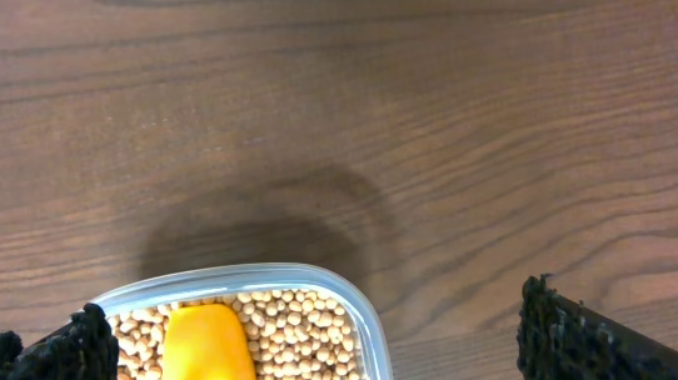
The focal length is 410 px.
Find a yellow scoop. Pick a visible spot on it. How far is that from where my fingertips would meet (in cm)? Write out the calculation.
Where the fingertips would meet: at (303, 339), depth ~ 9.5 cm
Yellow scoop: at (209, 369), depth ~ 17.9 cm
Ahead = object depth - fingertip depth = 17.9 - 9.5 = 8.4 cm
Right of the fingertips ~ -4.1 cm
Down from the fingertips ~ 4.4 cm
Straight-line distance = sqrt(ahead**2 + right**2 + down**2) = sqrt(8.4**2 + (-4.1)**2 + 4.4**2) = 10.3 cm
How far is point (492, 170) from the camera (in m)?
0.26
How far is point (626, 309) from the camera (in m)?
0.25
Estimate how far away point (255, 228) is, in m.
0.26
